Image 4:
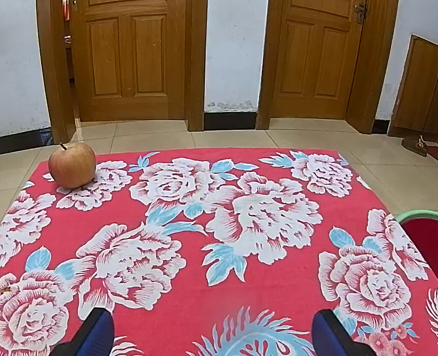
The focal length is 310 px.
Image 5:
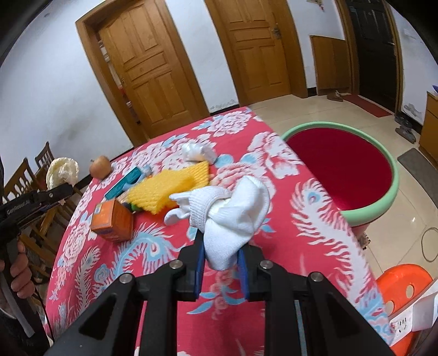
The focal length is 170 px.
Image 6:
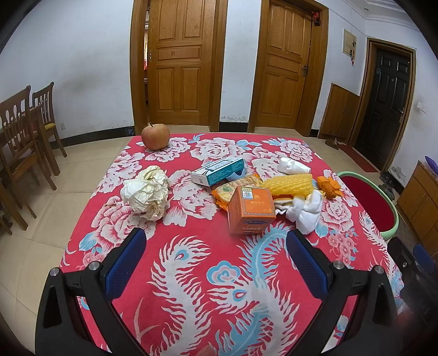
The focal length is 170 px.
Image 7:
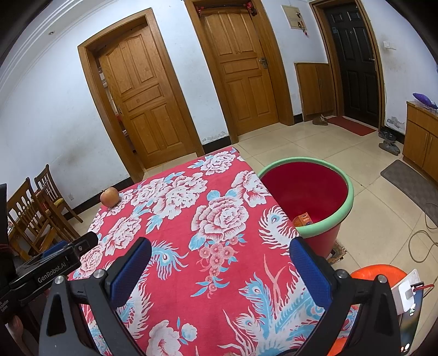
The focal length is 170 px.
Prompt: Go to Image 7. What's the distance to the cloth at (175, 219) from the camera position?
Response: Depth: 1 foot.

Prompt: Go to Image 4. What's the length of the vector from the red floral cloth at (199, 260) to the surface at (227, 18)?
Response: Estimated: 6 feet.

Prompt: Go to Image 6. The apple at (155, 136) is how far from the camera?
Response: Somewhere near 1 foot.

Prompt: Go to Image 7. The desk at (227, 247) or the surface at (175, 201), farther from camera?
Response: the surface at (175, 201)

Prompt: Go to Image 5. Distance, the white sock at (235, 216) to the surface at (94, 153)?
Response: roughly 8 feet

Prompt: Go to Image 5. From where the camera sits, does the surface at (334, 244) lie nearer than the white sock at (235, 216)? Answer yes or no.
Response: No

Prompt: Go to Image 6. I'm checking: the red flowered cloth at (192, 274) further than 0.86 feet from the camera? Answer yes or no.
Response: No

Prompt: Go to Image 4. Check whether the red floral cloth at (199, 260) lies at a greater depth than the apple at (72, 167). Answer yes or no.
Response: No

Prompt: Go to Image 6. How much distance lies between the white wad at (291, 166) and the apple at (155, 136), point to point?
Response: Estimated: 1 foot.

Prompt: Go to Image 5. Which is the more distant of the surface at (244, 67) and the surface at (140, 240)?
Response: The surface at (244, 67), it's more distant.

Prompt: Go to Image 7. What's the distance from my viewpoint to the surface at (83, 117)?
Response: 4 feet or so.

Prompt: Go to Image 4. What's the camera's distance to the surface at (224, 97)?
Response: 6 feet from the camera.

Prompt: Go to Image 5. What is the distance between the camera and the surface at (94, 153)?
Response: The surface at (94, 153) sits about 6 feet away.

